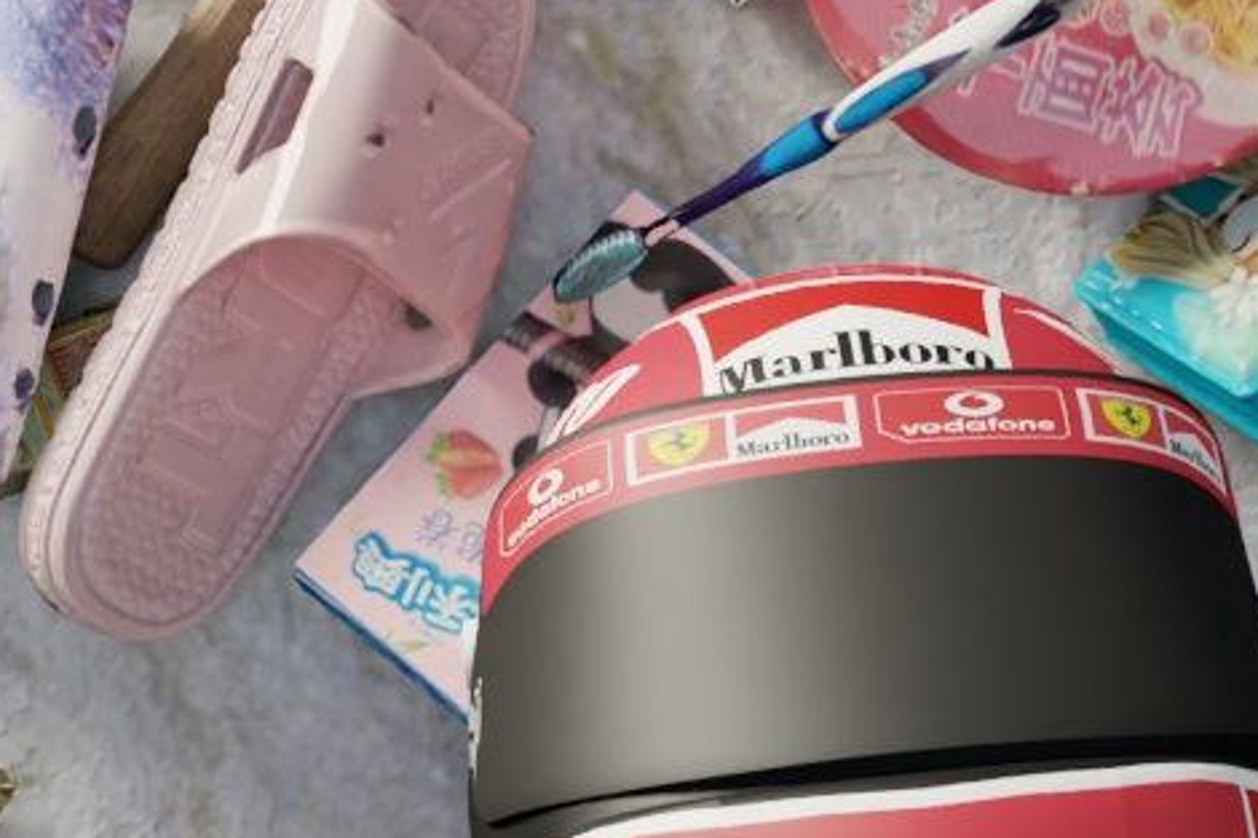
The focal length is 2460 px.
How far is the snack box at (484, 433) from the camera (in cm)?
72.1
